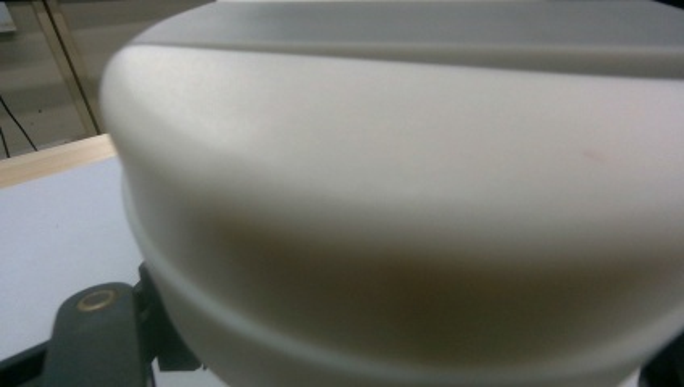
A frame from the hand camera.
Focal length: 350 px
Which is farther out, the surface at (60, 65) or the surface at (45, 155)?

The surface at (60, 65).

Is it the case that the surface at (70, 245) is closer to the camera than the surface at (63, 294)?

Nope.

Depth to the surface at (36, 281), please.

Approx. 19.8 centimetres.

What's the z-distance of the surface at (18, 165) from the camera?

Approx. 32.4 centimetres.

the depth at the surface at (2, 292)?

Approx. 19.1 centimetres.

Please compute the straight-line distance between the surface at (2, 292) and the surface at (18, 165).

Approx. 19.4 centimetres.

